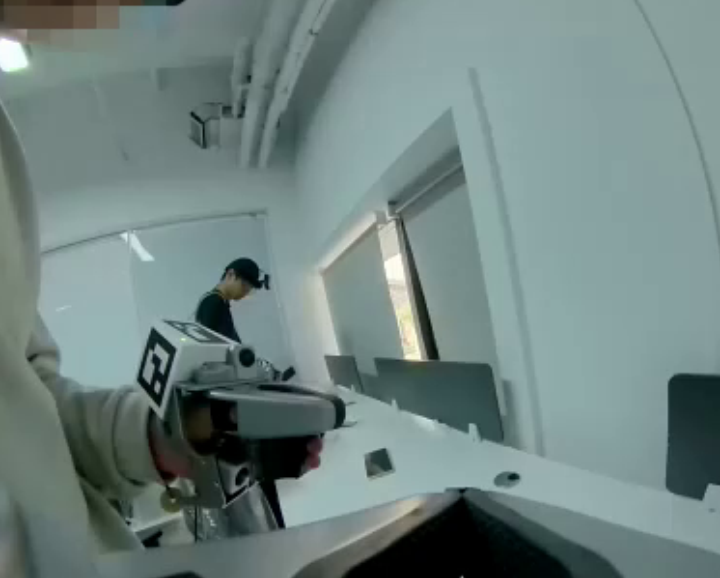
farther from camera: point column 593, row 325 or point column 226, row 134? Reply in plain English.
Comparing how far point column 593, row 325 and point column 226, row 134 are from the camera, the farther is point column 226, row 134.
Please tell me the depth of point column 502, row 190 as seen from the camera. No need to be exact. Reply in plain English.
Relative to the camera, point column 502, row 190 sits at a depth of 702 millimeters.
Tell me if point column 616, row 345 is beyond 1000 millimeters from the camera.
nope
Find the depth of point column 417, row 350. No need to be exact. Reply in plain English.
The camera sees point column 417, row 350 at a depth of 1488 millimeters.
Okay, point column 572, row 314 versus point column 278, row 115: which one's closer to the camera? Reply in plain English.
Looking at point column 572, row 314 and point column 278, row 115, what sits nearer the lens is point column 572, row 314.
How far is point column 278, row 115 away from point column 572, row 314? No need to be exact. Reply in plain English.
A straight line from point column 278, row 115 to point column 572, row 314 would be 2352 millimeters long.
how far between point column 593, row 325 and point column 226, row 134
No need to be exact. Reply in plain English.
The distance separating point column 593, row 325 and point column 226, row 134 is roughly 2926 millimeters.
